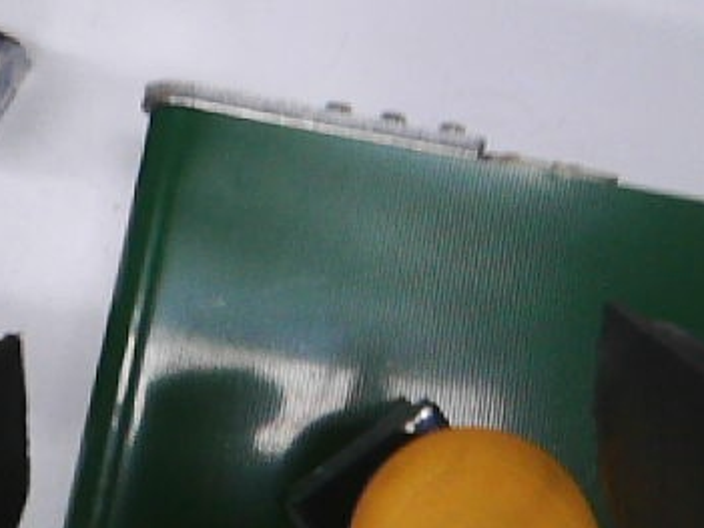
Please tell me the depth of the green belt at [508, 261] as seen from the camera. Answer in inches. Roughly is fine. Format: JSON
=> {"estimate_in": 9}
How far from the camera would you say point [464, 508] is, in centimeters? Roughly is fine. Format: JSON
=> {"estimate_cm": 15}
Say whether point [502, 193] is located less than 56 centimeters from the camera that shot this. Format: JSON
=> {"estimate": true}
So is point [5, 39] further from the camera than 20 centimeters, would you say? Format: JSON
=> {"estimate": true}
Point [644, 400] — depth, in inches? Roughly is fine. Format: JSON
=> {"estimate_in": 4}
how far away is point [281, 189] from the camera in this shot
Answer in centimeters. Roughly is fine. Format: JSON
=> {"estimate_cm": 22}
